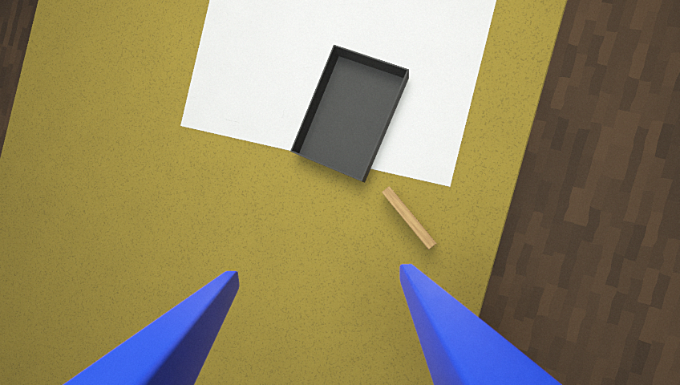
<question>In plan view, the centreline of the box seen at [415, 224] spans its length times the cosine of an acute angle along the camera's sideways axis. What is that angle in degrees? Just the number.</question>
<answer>51</answer>
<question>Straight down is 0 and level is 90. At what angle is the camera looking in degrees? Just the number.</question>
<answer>12</answer>
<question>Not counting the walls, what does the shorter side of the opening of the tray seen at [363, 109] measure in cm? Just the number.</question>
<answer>10.5</answer>
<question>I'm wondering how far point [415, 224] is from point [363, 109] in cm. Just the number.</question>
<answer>18.1</answer>
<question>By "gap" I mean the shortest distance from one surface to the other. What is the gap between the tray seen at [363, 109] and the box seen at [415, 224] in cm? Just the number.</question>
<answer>3.1</answer>
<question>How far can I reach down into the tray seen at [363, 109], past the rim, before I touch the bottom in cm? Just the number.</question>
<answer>3.1</answer>
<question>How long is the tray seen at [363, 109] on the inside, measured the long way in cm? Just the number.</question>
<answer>15.4</answer>
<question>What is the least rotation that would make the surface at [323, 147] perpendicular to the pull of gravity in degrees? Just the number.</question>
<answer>0</answer>
